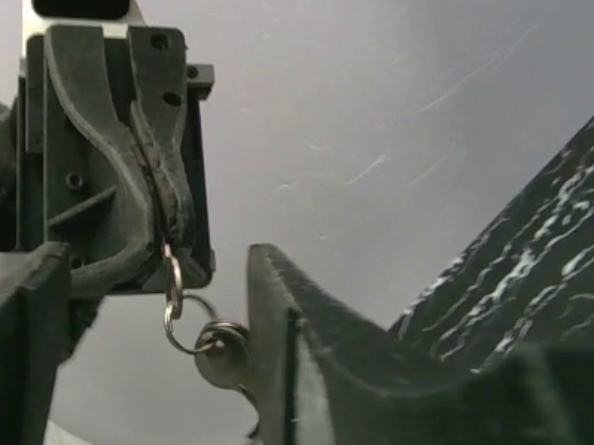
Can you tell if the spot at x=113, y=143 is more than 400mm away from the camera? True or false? False
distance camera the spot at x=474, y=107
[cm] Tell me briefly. The distance from the camera to the spot at x=474, y=107 is 81.8cm.
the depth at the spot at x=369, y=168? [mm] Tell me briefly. The range from the camera to the spot at x=369, y=168 is 809mm.
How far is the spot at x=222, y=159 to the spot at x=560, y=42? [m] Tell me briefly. The distance from the spot at x=222, y=159 to the spot at x=560, y=42 is 0.430m.
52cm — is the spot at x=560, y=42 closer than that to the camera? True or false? False
